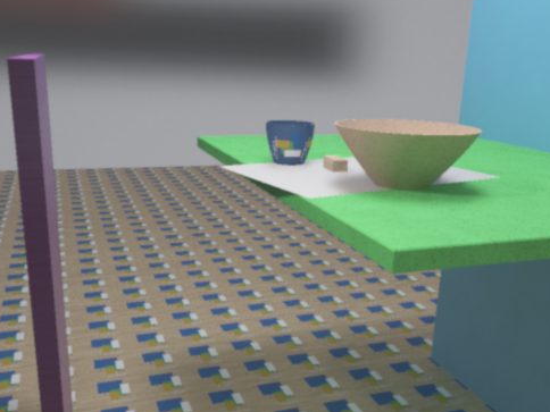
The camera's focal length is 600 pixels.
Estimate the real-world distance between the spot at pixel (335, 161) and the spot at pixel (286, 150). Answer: 10.4 centimetres.
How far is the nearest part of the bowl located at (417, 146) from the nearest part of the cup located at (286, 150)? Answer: 10.4 centimetres.
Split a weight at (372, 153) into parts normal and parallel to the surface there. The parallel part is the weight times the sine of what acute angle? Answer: 53°.
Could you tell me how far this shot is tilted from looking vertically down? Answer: 77°.
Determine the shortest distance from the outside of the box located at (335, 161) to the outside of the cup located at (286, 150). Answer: 3.5 centimetres.
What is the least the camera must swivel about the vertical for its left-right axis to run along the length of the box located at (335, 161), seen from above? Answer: 75°.
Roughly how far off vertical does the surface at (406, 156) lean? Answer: 36°.
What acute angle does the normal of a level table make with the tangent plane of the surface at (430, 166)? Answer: 39°.
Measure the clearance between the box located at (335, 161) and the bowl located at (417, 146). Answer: 5.6 centimetres.
